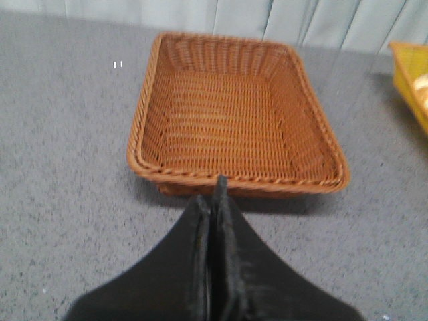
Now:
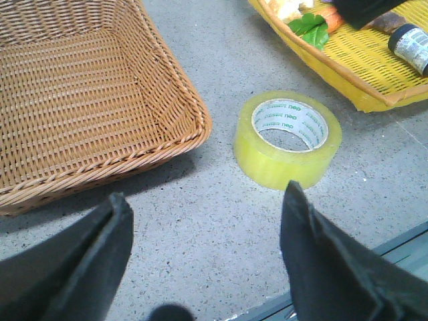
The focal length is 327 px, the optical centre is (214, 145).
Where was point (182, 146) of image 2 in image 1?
[320, 187]
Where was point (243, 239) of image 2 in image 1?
[350, 289]
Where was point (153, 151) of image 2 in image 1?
[294, 183]
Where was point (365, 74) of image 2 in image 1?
out of view
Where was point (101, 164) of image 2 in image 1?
[254, 177]
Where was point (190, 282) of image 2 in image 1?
hidden
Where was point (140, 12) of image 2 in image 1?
[299, 70]
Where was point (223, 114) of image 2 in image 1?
hidden
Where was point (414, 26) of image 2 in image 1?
out of view
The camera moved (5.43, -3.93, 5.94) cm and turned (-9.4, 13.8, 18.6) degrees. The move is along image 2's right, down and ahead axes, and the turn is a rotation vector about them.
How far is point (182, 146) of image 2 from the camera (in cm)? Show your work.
Match in image 1: (320, 187)
Lens distortion: small
Without the rotation = (320, 187) rotated by (9.4, -13.8, -18.6) degrees = (238, 111)
Parallax in x = 238 - 182 = 56 px
Pixels from centre = 238 - 214 = 24 px
Depth = (focal length * move right - pixels from centre * move ahead) / parallax = (327 * 5.43 - 24 * 5.94) / 56 = (1775.61 - 142.56) / 56 = 1633.05 / 56 = 29.2 cm
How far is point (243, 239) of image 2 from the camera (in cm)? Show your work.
Match in image 1: (350, 289)
Lens distortion: small
Without the rotation = (350, 289) rotated by (9.4, -13.8, -18.6) degrees = (287, 189)
Parallax in y = 189 - 239 = -50 px
Pixels from centre = 189 - 145 = 44 px
Depth = (focal length * move down - pixels from centre * move ahead) / parallax = (327 * (-3.93) - 44 * 5.94) / (-50) = (-1285.11 - 261.36) / (-50) = -1546.47 / (-50) = 30.9 cm
